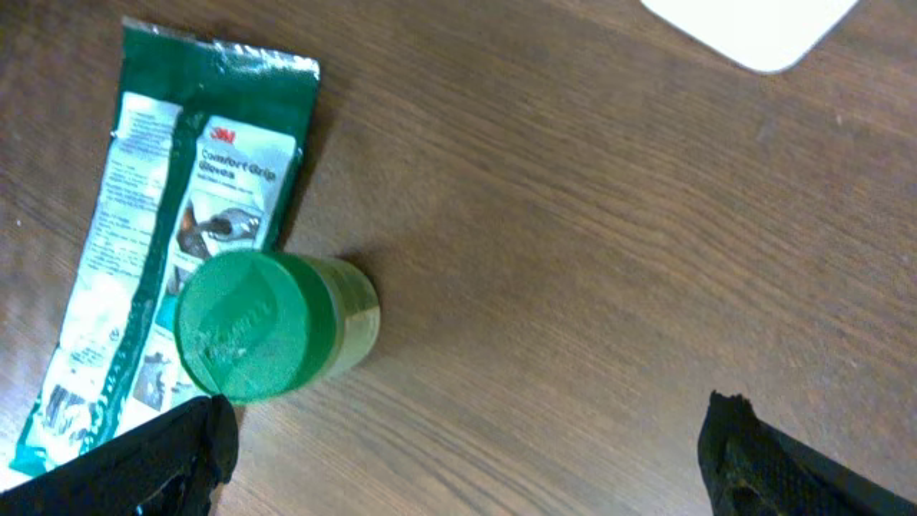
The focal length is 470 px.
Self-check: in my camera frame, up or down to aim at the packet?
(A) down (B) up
(B) up

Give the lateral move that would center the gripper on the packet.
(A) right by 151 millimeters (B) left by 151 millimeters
(B) left by 151 millimeters

